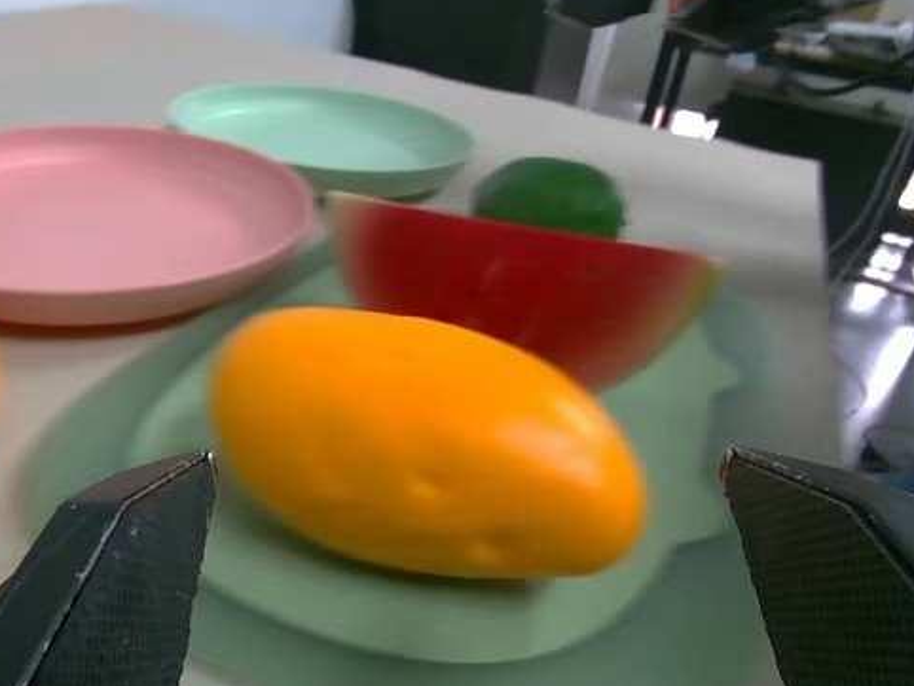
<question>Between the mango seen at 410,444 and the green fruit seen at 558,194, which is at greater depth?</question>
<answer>It would be the green fruit.</answer>
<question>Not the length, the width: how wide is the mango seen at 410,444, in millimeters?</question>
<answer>Around 58 mm, I'd say.</answer>
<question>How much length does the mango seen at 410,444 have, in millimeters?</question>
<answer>About 96 mm.</answer>
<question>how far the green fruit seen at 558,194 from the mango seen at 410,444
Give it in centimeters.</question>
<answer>Best guess: 21.4 cm.</answer>
